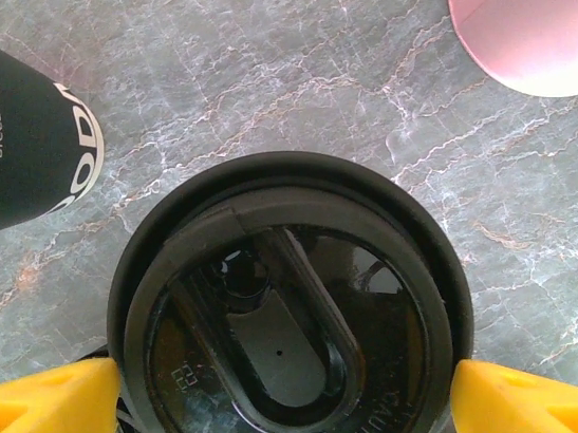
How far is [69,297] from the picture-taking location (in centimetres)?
21.4

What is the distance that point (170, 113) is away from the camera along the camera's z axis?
203mm

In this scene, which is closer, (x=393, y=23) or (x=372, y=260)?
(x=372, y=260)

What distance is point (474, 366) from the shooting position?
8.4cm

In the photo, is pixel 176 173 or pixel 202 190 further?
pixel 176 173

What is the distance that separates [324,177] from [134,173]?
5.63 inches

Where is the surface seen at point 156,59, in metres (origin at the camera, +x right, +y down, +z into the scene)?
(-0.064, -0.076, 0.201)

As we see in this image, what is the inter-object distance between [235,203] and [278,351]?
32 millimetres

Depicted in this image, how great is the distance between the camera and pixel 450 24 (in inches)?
7.71

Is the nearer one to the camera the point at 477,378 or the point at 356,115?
the point at 477,378

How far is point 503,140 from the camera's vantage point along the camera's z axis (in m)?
0.201

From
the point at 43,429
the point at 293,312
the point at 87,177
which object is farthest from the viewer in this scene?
the point at 87,177

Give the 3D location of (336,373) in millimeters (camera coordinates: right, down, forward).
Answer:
(10, 33, 86)

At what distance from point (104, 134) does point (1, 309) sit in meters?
0.110

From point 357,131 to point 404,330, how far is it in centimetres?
13.3

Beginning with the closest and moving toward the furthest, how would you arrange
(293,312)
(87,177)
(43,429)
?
(43,429)
(293,312)
(87,177)

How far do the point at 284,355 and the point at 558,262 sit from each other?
0.596 feet

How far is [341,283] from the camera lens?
3.35 inches

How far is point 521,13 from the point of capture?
151mm

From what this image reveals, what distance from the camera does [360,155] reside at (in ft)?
0.666

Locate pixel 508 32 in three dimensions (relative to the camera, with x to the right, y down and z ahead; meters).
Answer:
(0.087, -0.073, 0.165)

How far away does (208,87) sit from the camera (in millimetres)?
201

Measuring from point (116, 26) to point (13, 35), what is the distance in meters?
0.052
